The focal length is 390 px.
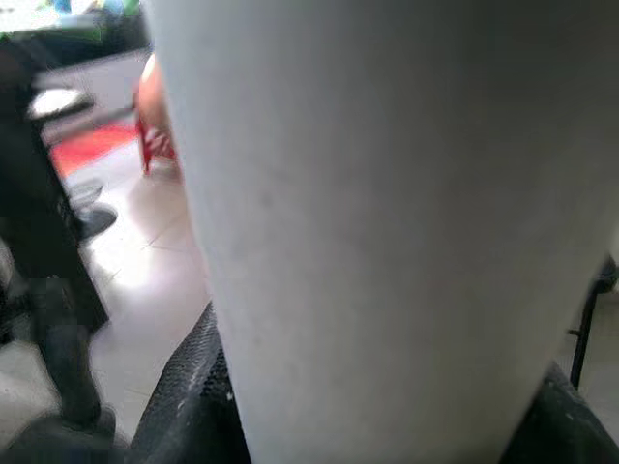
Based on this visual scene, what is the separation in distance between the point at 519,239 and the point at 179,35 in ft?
0.154

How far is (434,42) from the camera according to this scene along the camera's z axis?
0.131 feet

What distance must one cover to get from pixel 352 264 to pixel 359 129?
0.055 feet

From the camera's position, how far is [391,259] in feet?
0.160

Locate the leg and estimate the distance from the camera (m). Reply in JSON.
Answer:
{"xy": [387, 221], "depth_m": 0.047}

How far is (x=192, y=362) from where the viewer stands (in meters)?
0.065

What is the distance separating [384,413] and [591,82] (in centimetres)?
4.9

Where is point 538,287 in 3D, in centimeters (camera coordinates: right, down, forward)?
(3.0, 0.8, 5.2)

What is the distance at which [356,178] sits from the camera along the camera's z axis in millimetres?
46

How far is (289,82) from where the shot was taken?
43mm

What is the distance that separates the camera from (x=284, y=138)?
46 millimetres

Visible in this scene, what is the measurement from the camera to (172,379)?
0.064 meters

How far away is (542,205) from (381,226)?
0.019 meters

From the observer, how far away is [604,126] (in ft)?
0.143

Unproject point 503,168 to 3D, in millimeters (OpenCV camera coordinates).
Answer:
(22, -7, 44)
